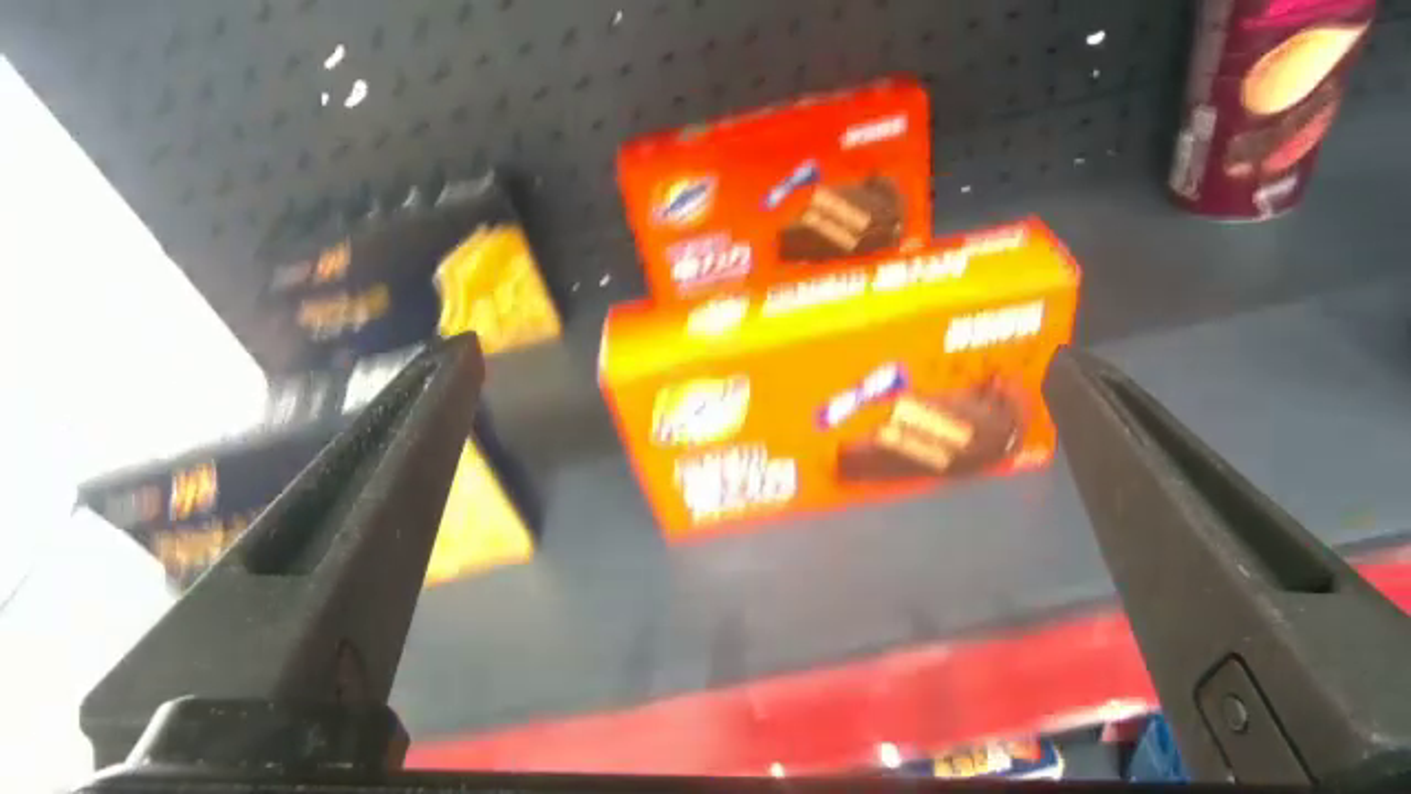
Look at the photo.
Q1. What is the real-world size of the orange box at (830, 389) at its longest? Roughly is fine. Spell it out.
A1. seventeen centimetres

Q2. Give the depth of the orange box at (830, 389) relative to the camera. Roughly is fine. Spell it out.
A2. twenty-seven centimetres

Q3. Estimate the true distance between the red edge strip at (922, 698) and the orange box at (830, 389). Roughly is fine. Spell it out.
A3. twelve centimetres

